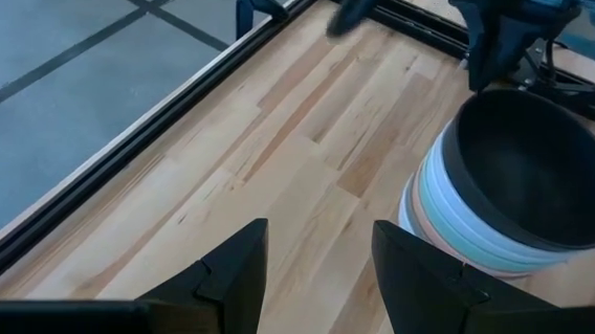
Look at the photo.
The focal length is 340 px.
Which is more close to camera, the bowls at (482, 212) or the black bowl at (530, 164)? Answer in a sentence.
It's the bowls.

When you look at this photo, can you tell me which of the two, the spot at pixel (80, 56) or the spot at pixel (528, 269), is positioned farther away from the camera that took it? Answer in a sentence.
The spot at pixel (80, 56) is the more distant one.

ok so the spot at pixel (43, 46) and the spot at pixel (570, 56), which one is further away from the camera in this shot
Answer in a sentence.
The spot at pixel (43, 46) is more distant.

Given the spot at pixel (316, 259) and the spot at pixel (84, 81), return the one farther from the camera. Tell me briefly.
The spot at pixel (84, 81), by depth.

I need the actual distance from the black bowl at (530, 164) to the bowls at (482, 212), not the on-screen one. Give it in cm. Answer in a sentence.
The distance is about 11.4 cm.

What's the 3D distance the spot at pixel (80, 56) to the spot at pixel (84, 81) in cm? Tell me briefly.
Best guess: 19.6 cm.

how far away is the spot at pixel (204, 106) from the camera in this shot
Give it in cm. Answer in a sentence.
It's about 50.7 cm away.

